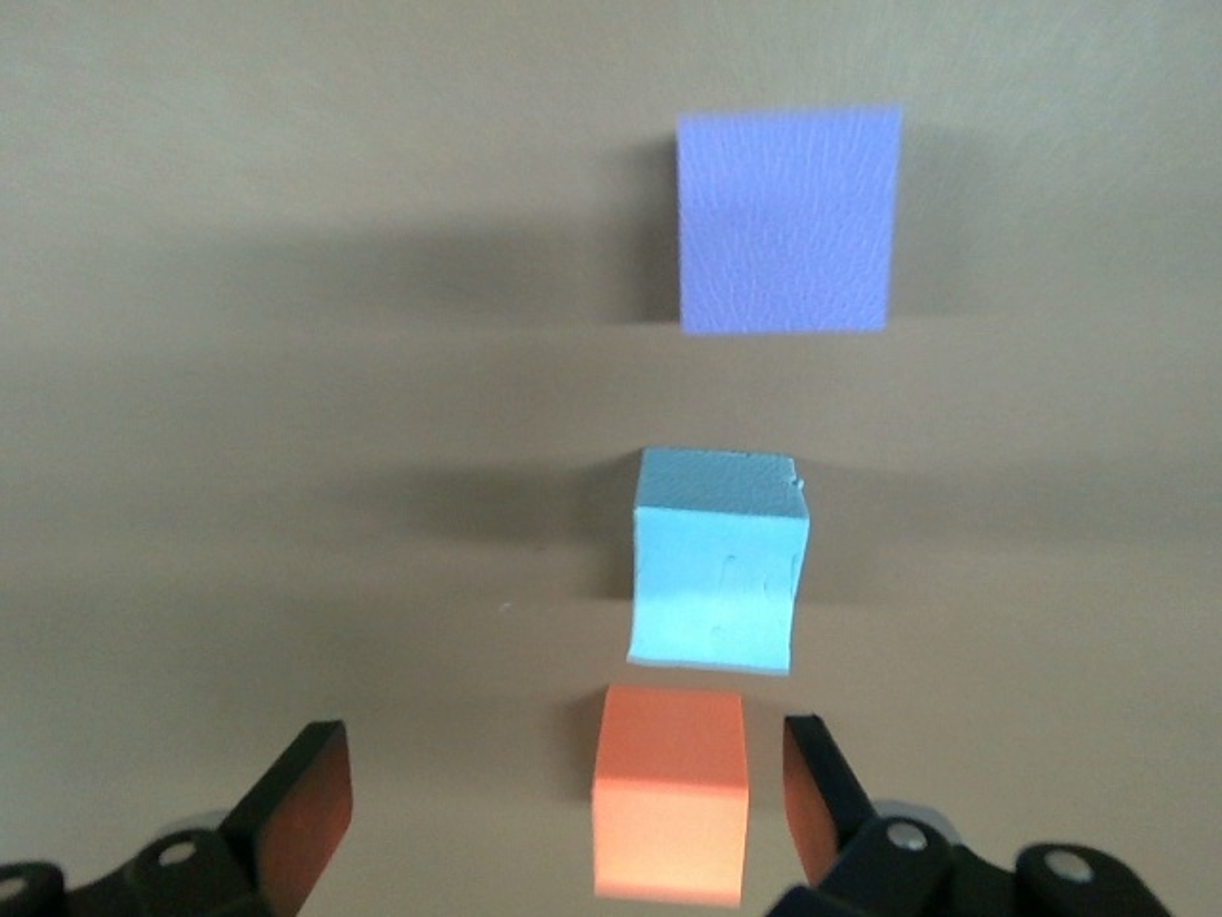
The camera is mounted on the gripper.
<question>Length of the blue block @ column 715, row 556 (longest side)? Answer in millimetres. No need to be exact. Spell it out.</question>
<answer>Eighty-three millimetres</answer>
<question>To pick up the blue block @ column 715, row 556, how wide is it across? Answer in millimetres. No need to be exact. Spell it out.</question>
<answer>Fifty-five millimetres</answer>
<question>What's the distance from my viewpoint to the orange block @ column 667, row 793? Answer in millimetres. No need to be exact. Spell it out.</question>
<answer>Two hundred ninety-eight millimetres</answer>
<question>I'm wondering how far the blue block @ column 715, row 556 is from the purple block @ column 787, row 218. Answer in millimetres. No need to be exact. Spell it out.</question>
<answer>One hundred seven millimetres</answer>
